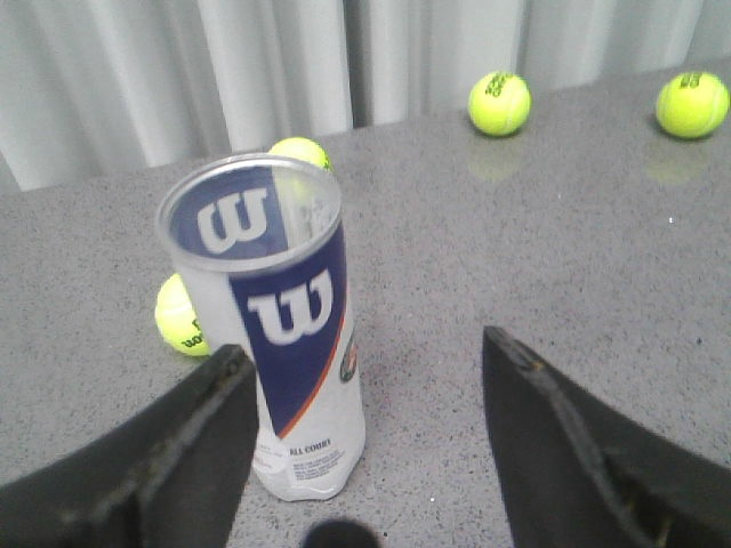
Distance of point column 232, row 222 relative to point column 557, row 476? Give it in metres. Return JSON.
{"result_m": 0.207}
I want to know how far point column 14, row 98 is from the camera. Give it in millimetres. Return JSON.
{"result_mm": 568}
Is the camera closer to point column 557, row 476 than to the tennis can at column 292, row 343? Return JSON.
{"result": true}
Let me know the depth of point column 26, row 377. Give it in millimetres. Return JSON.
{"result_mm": 430}
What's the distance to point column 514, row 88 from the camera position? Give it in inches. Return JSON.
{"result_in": 23.8}
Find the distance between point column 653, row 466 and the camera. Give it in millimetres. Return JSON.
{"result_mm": 70}
